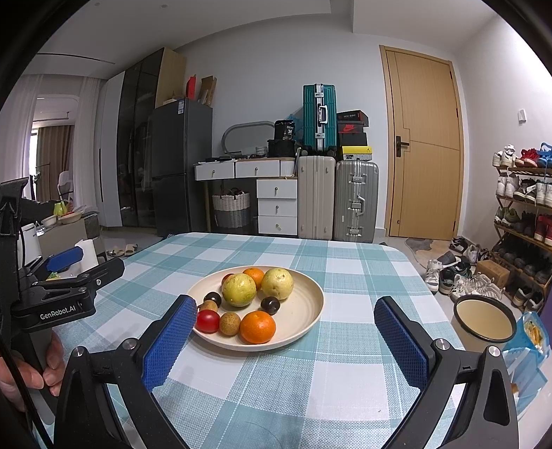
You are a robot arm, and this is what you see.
Q: Based on this photo, what's the distance between the checked tablecloth at <345, 388> and the round fruit plate at <304, 311>?
A: 133 mm
Q: What is the distance between the camera and the checked tablecloth at <345, 388>?
A: 154 mm
Q: Find the distance between point <468, 273> and point <450, 218>.
A: 1096 mm
Q: How far does point <211, 310> sit from point <375, 296>?
A: 252 mm
Q: Is the round fruit plate at <304, 311> less than 200 mm out from the lens? (yes/no)
A: no
Q: How much distance lies between point <196, 369> and point <428, 239>, point to point?
A: 2475 mm
